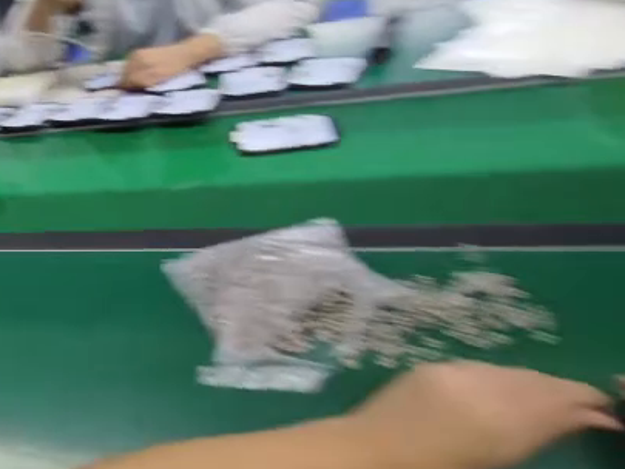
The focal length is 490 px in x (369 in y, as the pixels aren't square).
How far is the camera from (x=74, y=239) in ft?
3.774

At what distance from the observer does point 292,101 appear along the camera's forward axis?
0.771 metres

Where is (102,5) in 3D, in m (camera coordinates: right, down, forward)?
(-0.384, -0.593, 0.873)

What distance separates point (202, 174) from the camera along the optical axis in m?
1.117

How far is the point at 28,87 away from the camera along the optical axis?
0.844 meters

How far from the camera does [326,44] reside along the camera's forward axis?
2.979 feet

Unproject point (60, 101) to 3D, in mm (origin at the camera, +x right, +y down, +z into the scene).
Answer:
(-432, -324, 787)

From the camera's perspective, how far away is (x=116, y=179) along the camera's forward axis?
1.045 meters

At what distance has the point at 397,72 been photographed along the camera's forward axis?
2.626 ft

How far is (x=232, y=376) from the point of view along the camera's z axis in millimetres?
397

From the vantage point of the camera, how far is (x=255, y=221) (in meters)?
1.266
